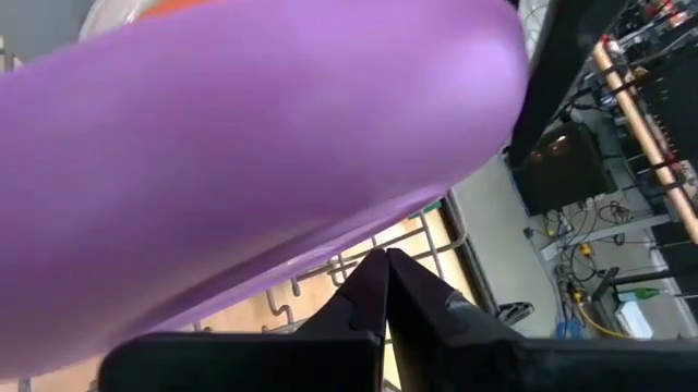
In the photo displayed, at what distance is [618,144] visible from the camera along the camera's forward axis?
79.51 inches

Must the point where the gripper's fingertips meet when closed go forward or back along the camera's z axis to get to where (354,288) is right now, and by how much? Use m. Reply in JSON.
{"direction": "back", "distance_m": 0.034}

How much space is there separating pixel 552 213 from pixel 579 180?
39.1 cm

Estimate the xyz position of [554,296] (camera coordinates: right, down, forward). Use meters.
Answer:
(1.278, 0.620, 2.196)

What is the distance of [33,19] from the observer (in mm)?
169

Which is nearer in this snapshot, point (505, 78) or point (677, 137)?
point (505, 78)

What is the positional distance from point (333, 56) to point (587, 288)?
9.508 feet

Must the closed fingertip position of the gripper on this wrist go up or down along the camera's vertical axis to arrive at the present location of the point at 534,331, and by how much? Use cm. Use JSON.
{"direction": "down", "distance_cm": 72.3}

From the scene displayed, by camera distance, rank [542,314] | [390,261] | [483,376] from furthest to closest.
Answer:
1. [542,314]
2. [390,261]
3. [483,376]

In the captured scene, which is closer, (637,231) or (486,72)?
(486,72)

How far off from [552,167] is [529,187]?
19.6cm

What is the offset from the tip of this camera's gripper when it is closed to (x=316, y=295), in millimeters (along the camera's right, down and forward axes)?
(-43, 73, 221)

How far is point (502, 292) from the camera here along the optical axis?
1.894 metres

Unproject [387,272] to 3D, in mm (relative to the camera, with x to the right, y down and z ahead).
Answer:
(9, 18, 86)

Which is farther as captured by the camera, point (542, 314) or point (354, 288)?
point (542, 314)

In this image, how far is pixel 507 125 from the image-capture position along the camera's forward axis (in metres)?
0.093

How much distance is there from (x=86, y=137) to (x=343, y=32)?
44mm

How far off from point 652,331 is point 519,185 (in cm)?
143.4

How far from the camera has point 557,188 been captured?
2.228 meters

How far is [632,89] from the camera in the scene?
5.893ft

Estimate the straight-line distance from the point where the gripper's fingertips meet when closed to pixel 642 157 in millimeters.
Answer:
2324

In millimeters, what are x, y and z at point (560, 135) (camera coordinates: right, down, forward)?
(1305, -391, 2186)

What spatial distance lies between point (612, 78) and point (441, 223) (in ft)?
6.376

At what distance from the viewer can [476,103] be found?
3.10 inches

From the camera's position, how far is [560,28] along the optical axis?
88 mm

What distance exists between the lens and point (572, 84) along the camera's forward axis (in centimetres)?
9.4

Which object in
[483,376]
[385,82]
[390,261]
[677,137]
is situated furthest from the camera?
[677,137]
